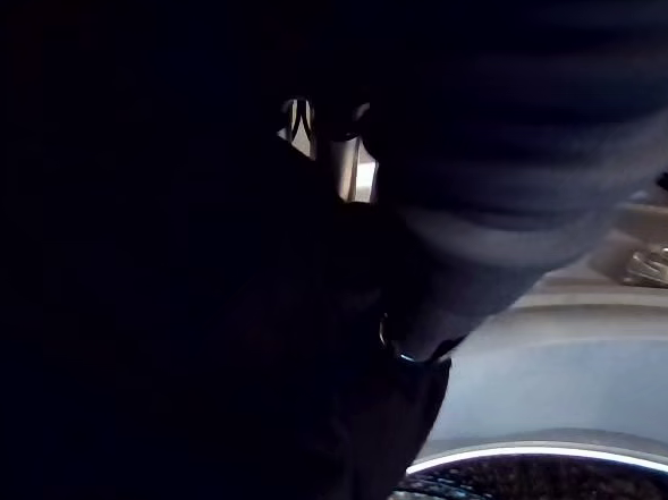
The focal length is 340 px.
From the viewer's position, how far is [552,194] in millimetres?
66

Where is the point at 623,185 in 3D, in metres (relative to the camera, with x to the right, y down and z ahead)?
(0.056, -0.012, 0.065)

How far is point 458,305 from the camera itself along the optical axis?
55 millimetres

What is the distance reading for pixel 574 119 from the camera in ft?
0.201

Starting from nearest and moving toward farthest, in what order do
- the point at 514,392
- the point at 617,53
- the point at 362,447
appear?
1. the point at 617,53
2. the point at 362,447
3. the point at 514,392

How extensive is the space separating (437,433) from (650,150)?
0.490 feet

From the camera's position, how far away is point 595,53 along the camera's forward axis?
55mm

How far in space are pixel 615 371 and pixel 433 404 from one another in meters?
0.101

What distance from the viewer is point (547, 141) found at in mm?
63

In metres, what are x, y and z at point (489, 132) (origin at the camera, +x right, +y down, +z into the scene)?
(0.030, -0.023, 0.067)

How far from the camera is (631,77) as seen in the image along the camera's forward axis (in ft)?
0.184

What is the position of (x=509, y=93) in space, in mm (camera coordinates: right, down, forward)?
(32, -29, 63)

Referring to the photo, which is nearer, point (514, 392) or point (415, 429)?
point (415, 429)

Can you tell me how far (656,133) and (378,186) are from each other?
0.050 metres

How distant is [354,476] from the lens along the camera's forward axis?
3.54 inches

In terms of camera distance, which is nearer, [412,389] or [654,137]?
[654,137]

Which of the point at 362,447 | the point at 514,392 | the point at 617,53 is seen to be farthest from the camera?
the point at 514,392

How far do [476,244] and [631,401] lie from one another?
16.8 cm

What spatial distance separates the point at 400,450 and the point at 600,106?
98 millimetres

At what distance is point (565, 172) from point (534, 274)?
0.087ft

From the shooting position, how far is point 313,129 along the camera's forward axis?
11.4 cm

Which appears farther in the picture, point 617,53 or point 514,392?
point 514,392

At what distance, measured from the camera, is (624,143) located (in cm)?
6.2
